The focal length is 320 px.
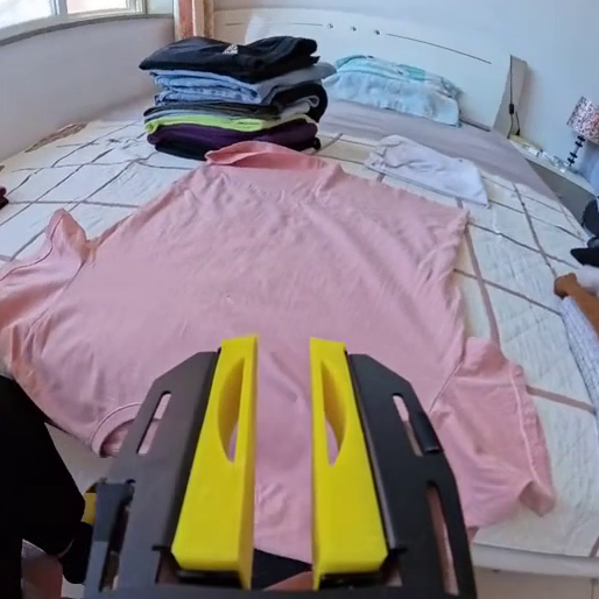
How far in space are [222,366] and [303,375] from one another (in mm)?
228

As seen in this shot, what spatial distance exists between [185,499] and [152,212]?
561 millimetres

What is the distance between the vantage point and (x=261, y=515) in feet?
0.83

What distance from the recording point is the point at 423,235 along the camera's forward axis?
0.54m

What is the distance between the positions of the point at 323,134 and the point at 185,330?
2.873 ft

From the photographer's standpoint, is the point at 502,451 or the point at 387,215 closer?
the point at 502,451

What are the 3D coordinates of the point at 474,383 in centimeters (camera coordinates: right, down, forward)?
(19.7, 8.5, 32.5)

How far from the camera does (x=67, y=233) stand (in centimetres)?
42.6

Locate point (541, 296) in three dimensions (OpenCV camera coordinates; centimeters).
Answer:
(42.3, -3.0, 49.2)

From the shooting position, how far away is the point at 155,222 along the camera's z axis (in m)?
0.51

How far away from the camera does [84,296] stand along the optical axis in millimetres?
380

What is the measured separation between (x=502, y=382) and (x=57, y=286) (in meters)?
0.59

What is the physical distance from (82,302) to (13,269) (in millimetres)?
206

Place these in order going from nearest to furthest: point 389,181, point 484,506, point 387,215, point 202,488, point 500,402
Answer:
point 202,488
point 484,506
point 500,402
point 387,215
point 389,181

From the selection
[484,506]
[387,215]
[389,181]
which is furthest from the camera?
[389,181]

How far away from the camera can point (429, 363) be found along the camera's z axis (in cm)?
34.2

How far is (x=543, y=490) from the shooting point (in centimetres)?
23.0

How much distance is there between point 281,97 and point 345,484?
81.7 centimetres

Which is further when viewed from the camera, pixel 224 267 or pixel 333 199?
pixel 333 199

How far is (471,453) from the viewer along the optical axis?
0.874ft

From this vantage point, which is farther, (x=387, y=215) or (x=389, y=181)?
(x=389, y=181)

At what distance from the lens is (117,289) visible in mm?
390

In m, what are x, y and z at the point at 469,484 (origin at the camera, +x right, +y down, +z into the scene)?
(0.166, 0.165, 0.251)
